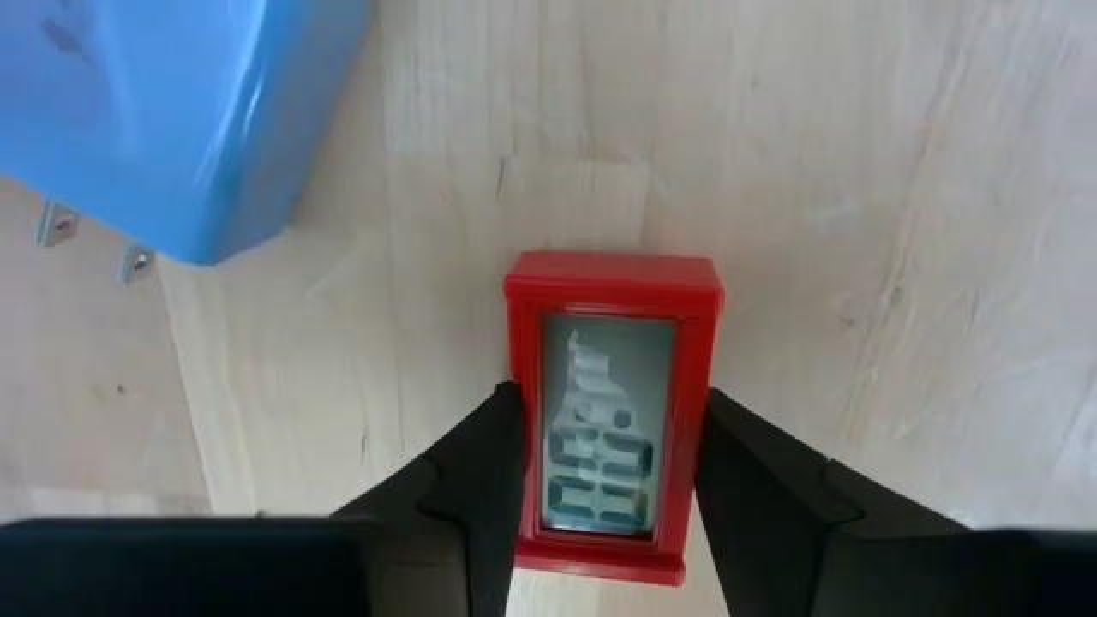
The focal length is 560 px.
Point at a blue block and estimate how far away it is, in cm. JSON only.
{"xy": [168, 93], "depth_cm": 7.2}
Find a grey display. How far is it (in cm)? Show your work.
Position in the image: (607, 353)
Edges: (544, 422), (664, 428)
Size in the image = √((664 − 544)² + (428 − 422)²) = 120 px
Physical size ≈ 2.2 cm
Depth = focal length × physical size ÷ size in the image = 560 × 2.2 ÷ 120 = 10.3 cm
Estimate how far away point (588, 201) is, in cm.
10.2
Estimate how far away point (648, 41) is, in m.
0.092
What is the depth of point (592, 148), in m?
0.099
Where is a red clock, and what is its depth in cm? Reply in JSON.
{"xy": [614, 314], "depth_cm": 9.2}
